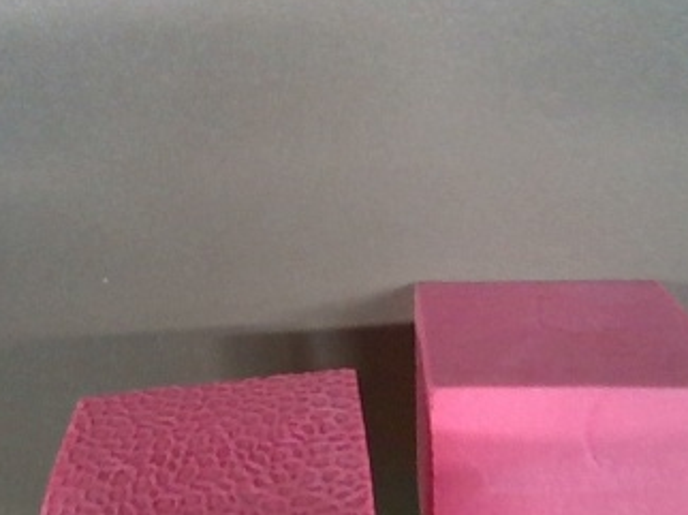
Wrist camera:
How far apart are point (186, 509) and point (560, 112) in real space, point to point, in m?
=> 0.125 metres.
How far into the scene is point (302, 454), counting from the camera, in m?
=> 0.155 metres.
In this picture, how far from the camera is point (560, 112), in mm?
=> 201 millimetres.
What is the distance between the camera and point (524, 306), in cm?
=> 19.9 centimetres.
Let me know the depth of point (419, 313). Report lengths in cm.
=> 20.3 centimetres.
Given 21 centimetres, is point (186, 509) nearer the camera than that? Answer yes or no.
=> Yes.
